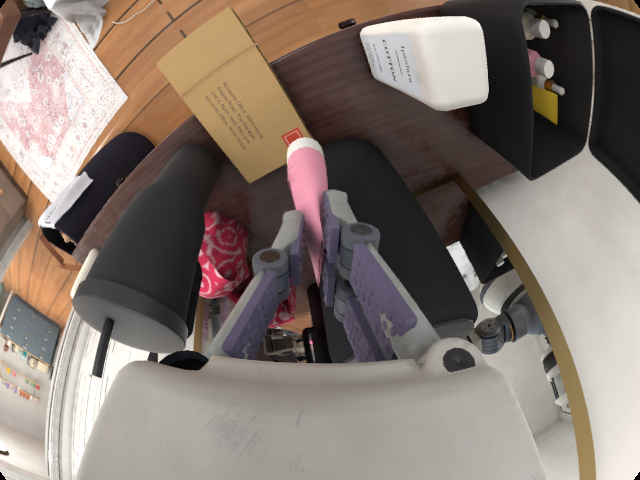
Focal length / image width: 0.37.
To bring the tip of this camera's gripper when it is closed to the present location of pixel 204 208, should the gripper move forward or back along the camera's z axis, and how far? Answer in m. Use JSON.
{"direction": "forward", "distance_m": 0.124}

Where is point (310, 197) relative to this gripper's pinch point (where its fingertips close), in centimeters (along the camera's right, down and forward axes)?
(-0.2, -2.2, 0.0)

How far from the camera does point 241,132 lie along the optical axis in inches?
10.82

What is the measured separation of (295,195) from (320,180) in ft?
0.06

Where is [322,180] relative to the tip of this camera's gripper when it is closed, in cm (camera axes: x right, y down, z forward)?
(0.5, -3.7, 1.9)

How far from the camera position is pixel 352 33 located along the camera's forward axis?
207mm

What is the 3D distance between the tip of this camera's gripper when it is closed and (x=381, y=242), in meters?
0.07

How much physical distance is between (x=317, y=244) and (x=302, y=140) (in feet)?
0.37

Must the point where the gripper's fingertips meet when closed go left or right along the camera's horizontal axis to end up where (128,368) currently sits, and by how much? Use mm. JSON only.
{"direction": "left", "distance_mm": 33}

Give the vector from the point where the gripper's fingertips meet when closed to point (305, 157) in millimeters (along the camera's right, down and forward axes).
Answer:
(-7, -59, 37)

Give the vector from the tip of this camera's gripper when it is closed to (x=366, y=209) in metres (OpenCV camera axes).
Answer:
(0.043, -0.025, 0.070)

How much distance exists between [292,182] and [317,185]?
0.098 feet

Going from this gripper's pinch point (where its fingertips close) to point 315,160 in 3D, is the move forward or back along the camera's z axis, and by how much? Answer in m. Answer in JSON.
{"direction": "forward", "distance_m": 0.035}

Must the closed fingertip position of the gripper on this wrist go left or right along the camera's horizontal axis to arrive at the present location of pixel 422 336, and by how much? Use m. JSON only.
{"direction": "right", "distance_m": 0.029}

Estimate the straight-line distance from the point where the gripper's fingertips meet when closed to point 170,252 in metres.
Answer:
0.12

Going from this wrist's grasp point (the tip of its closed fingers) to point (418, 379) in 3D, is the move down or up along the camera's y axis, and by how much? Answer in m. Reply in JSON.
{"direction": "down", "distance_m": 0.027}

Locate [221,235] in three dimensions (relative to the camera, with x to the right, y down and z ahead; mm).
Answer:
(-158, -7, 359)

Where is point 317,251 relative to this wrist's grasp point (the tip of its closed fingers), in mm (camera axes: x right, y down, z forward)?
(2, 7, -11)

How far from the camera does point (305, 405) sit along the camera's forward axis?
30mm

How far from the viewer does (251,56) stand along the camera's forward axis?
0.678ft
